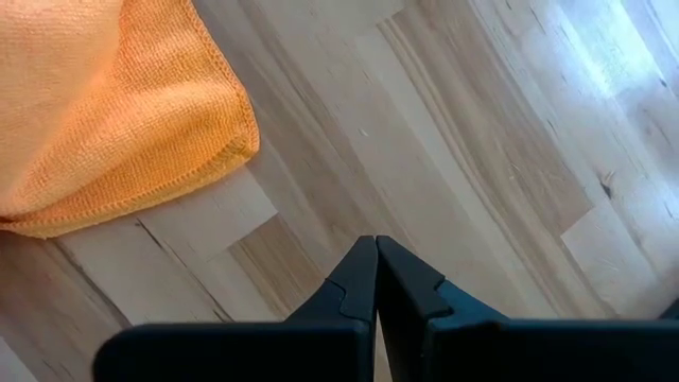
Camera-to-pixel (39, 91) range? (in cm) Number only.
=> 12.0
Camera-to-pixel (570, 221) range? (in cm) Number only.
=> 21.9
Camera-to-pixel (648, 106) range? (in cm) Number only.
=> 23.5
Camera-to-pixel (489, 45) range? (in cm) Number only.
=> 21.2
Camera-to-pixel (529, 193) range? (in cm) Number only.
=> 21.4
